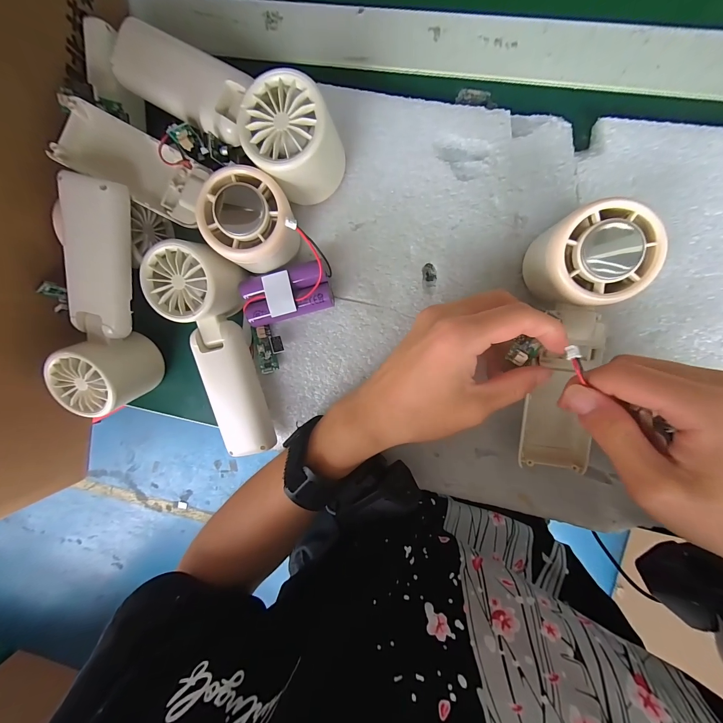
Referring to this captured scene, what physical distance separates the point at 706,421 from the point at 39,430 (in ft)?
1.390

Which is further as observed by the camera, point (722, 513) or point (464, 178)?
point (464, 178)

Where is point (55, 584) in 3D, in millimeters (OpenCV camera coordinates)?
(-1278, 930, 1305)

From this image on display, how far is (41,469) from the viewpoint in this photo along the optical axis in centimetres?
25.6

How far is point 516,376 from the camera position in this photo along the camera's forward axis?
0.183m

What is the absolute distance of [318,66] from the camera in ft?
0.759

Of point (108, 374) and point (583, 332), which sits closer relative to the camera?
point (583, 332)

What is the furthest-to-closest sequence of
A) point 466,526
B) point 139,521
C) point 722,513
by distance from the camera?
1. point 139,521
2. point 466,526
3. point 722,513

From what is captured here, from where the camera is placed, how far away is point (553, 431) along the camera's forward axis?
0.686 feet

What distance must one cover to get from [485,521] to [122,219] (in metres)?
0.377

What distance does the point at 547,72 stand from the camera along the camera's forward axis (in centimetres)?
21.8

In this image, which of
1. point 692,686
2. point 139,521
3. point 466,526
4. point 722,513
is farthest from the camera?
point 139,521

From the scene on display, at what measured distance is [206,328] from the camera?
0.789ft

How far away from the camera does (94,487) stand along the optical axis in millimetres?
1144

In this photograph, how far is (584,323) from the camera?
0.642 feet

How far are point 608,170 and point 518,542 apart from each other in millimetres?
306

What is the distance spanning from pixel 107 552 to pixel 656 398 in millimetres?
1685

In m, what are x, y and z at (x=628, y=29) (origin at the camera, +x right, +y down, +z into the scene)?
(0.177, -0.221, 0.208)

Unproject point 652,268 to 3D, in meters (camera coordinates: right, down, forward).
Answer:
(0.156, -0.050, 0.167)

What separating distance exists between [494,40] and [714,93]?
6.00 inches

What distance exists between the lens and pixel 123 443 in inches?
42.97

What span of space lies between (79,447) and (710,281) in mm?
512

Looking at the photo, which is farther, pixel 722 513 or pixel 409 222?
pixel 409 222
